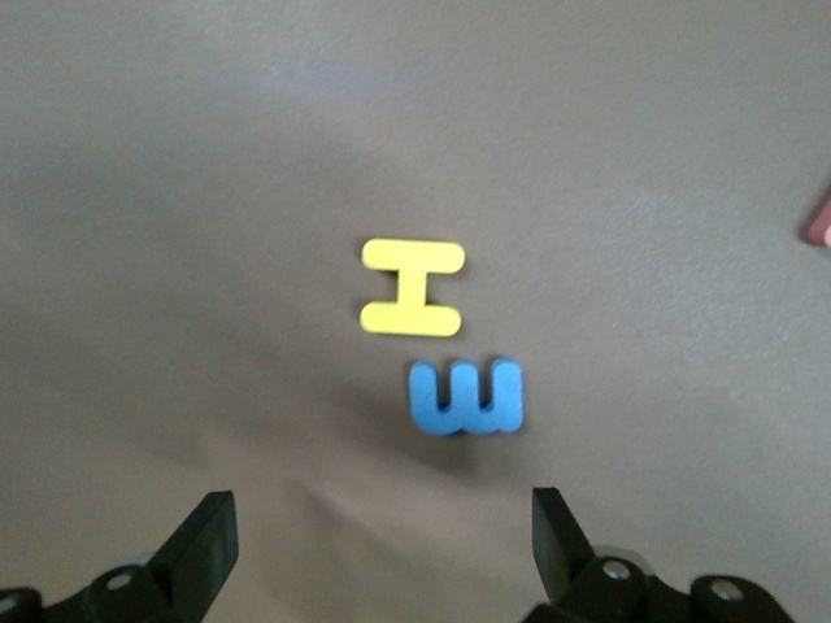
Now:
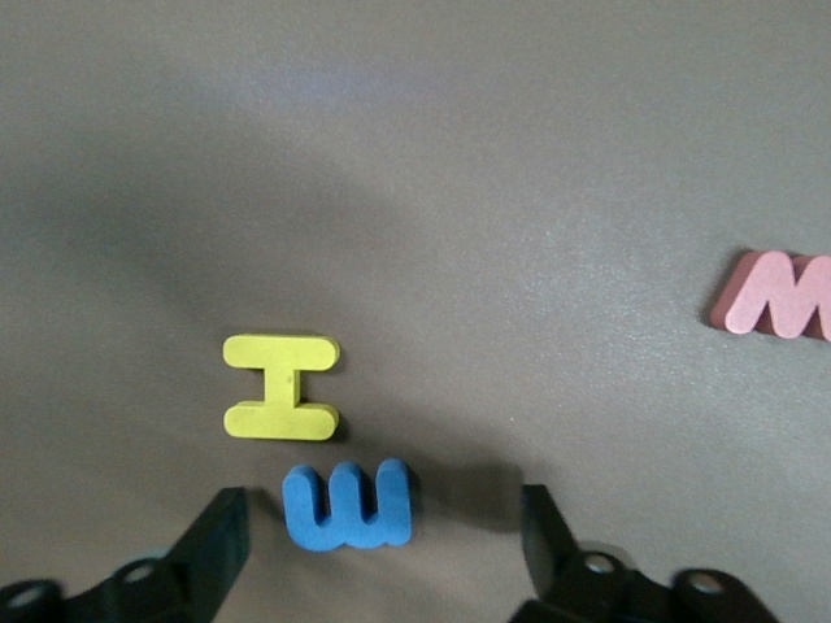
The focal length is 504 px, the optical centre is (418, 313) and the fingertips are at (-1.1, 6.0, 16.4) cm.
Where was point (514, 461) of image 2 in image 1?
[616, 362]
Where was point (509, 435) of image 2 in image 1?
[612, 339]
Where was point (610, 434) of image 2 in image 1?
[704, 340]
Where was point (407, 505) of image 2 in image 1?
[519, 397]
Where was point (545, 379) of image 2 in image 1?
[648, 288]
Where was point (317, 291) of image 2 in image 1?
[443, 204]
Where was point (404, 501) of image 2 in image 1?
[517, 394]
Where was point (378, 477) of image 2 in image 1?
[494, 372]
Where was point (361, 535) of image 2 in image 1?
[477, 422]
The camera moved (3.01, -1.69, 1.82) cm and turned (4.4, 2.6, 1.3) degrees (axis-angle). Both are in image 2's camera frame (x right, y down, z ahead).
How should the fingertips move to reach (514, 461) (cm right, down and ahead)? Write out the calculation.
Match in image 1: (616, 362)
Lens distortion: small
Corrected for the turn = (616, 362) rotated by (-4.4, -2.6, -1.3) degrees = (593, 396)
Disparity in x = 593 - 514 = 79 px
Pixels from centre = 593 - 418 = 175 px
Depth = (focal length * move right - pixels from centre * move ahead) / disparity = (504 * 3.01 - 175 * 1.82) / 79 = (1517.04 - 318.5) / 79 = 1198.54 / 79 = 15.2 cm
Right of the camera = (x - centre x) * depth / focal length = (514 - 418) * 15.2 / 504 = 2.9 cm
Down from the camera = (y - centre y) * depth / focal length = (461 - 313) * 15.2 / 504 = 4.5 cm
Offset = (right, down, depth) - fingertips = (2.9, 4.5, 15.2) - (-1.1, 6.0, 16.4) = (4.0, -1.5, -1.2) cm
Between the fingers? maybe
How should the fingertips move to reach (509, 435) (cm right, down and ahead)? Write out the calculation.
Match in image 1: (612, 339)
Lens distortion: small
Corrected for the turn = (612, 339) rotated by (-4.4, -2.6, -1.3) degrees = (588, 373)
Disparity in x = 588 - 509 = 79 px
Pixels from centre = 588 - 418 = 170 px
Depth = (focal length * move right - pixels from centre * move ahead) / disparity = (504 * 3.01 - 170 * 1.82) / 79 = (1517.04 - 309.4) / 79 = 1207.64 / 79 = 15.3 cm
Right of the camera = (x - centre x) * depth / focal length = (509 - 418) * 15.3 / 504 = 2.8 cm
Down from the camera = (y - centre y) * depth / focal length = (435 - 313) * 15.3 / 504 = 3.7 cm
Offset = (right, down, depth) - fingertips = (2.8, 3.7, 15.3) - (-1.1, 6.0, 16.4) = (3.9, -2.3, -1.1) cm
Between the fingers? no
